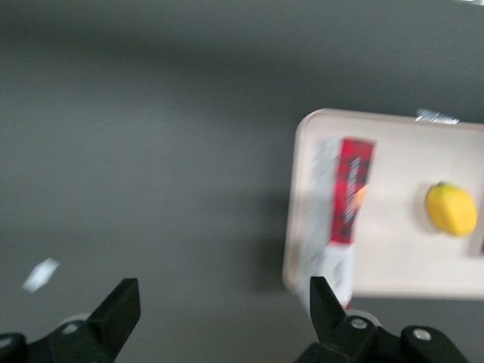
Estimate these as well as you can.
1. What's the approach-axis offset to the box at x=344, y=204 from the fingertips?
18.0 cm
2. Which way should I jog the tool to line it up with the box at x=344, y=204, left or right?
right
